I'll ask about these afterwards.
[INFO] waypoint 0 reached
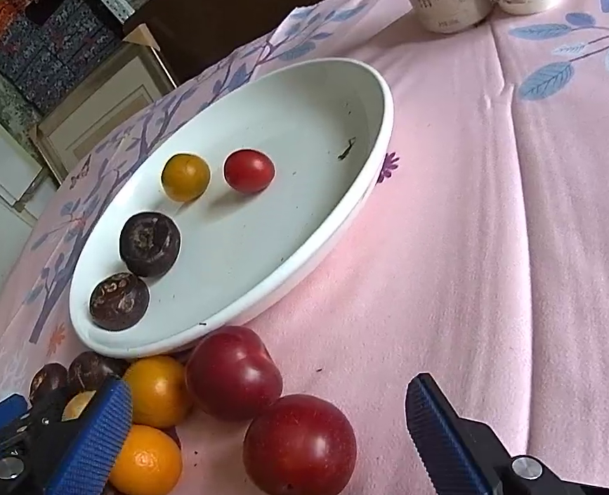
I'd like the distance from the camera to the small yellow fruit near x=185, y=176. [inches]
12.0 in

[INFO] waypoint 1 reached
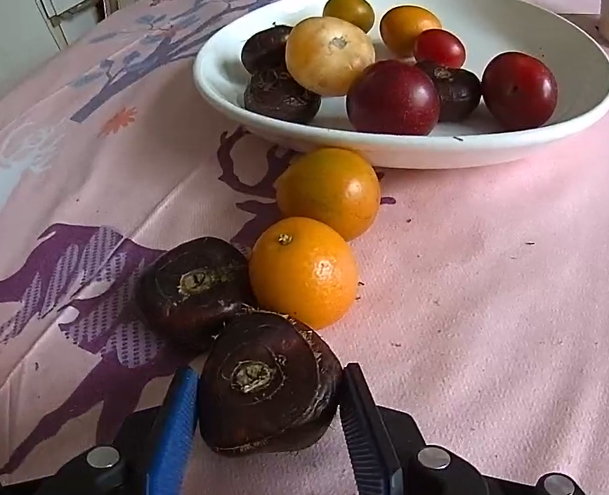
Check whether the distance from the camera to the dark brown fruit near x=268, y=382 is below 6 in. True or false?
true

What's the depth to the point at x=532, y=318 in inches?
5.3 in

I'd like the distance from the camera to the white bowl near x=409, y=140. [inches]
5.9 in

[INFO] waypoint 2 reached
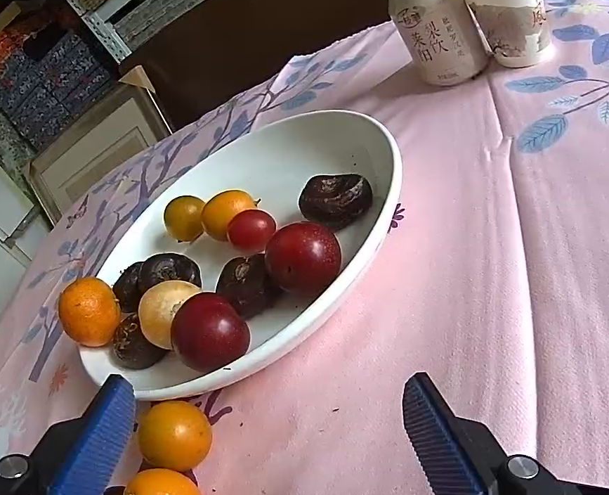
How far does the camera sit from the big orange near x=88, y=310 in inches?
9.7 in

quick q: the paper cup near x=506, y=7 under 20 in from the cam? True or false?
true

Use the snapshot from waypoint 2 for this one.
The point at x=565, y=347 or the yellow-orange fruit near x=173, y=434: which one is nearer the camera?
the point at x=565, y=347

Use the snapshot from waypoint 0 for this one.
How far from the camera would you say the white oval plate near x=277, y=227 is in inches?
9.6 in

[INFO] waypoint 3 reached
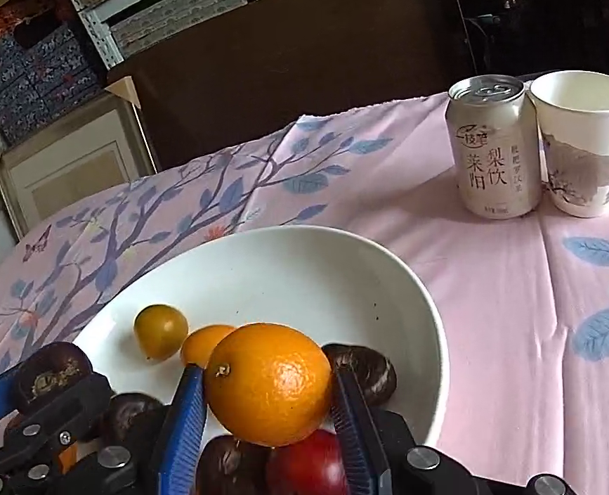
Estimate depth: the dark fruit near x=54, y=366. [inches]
6.3 in

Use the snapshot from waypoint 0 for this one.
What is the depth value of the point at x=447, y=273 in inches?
6.8 in

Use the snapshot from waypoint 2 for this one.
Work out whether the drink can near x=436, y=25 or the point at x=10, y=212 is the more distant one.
the point at x=10, y=212

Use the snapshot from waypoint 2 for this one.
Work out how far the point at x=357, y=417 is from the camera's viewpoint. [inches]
6.9 in

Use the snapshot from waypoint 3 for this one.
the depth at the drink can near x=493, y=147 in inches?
9.9 in

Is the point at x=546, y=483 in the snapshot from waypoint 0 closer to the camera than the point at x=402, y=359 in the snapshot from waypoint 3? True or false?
true

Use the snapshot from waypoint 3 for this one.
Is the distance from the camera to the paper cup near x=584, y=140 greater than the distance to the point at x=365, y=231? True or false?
false

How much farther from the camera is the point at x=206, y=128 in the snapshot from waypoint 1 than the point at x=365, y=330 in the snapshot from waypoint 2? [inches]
1.6 in

